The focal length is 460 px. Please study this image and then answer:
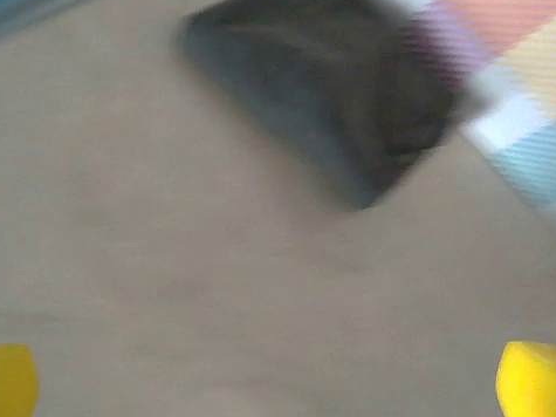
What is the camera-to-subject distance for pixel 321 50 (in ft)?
1.317

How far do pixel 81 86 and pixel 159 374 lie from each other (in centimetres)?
21.4

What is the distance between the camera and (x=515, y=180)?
53.6 cm

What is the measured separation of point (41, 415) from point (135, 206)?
5.49 inches

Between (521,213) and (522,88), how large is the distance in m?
0.143

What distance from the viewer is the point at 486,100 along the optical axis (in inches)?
19.48

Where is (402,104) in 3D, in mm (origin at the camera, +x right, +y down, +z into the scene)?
(118, -99, 437)

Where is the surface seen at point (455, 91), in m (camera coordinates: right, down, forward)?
(0.194, -0.128, 0.504)

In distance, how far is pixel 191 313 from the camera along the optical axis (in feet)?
1.037

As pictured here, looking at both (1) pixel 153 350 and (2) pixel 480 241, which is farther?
(2) pixel 480 241

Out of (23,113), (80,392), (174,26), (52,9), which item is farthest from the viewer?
(174,26)

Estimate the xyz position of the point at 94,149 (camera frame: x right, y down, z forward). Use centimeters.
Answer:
(-13.2, -4.2, 32.3)

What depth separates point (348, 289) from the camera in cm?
38.2

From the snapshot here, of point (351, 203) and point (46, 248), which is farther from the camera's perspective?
point (351, 203)

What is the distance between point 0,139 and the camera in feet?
0.970

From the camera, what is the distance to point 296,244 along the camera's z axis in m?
0.374

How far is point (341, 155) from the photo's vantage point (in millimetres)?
372

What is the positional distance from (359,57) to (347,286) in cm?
21.0

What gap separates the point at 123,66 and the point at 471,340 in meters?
0.385

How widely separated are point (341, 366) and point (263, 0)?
0.321 meters

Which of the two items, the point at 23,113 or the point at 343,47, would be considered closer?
the point at 23,113

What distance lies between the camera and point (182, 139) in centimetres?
35.8

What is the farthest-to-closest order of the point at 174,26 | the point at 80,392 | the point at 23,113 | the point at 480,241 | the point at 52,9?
the point at 480,241 > the point at 174,26 > the point at 52,9 > the point at 23,113 > the point at 80,392
